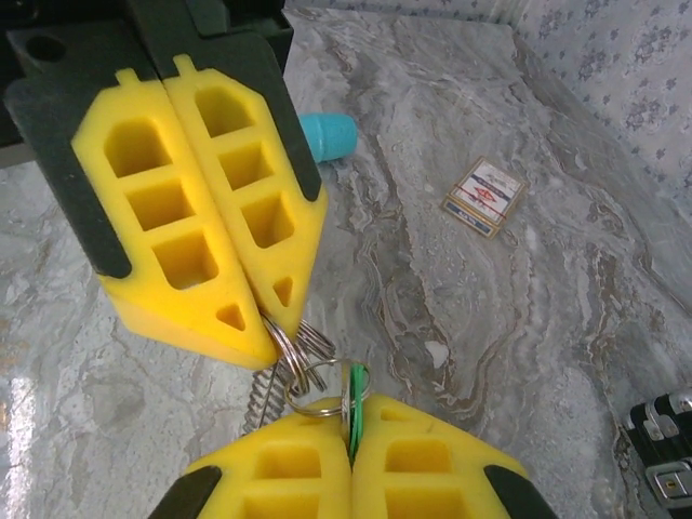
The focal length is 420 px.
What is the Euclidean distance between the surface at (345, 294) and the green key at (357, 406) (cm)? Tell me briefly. Just about 25.3 cm.
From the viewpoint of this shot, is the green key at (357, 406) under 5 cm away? No.
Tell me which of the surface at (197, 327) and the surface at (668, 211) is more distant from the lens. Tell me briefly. It would be the surface at (668, 211).
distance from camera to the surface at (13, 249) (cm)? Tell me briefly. Its depth is about 28.9 cm.
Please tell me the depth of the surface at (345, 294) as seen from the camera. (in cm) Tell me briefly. That's 33.3 cm.
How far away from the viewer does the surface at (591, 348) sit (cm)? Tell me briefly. Approximately 35.9 cm.
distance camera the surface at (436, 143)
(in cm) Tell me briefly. Depth: 47.7 cm.
